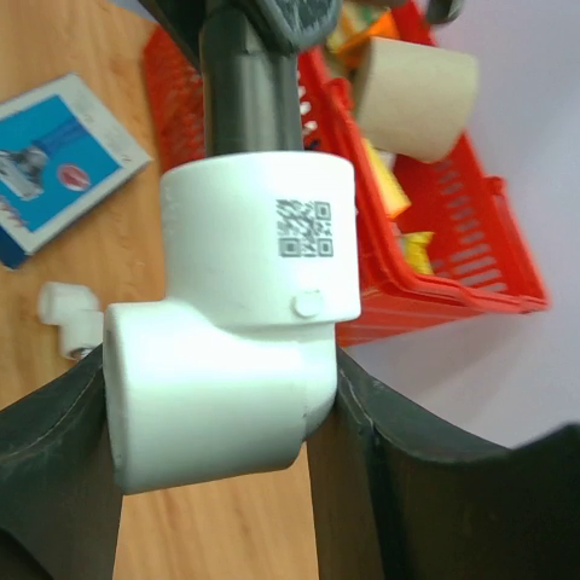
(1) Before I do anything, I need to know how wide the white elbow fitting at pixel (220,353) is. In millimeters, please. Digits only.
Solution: 50
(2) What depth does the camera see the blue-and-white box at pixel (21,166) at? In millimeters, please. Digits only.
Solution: 423
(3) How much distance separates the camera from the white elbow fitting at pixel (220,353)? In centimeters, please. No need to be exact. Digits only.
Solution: 10
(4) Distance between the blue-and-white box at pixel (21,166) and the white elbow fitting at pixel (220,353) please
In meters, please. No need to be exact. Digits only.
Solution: 0.38
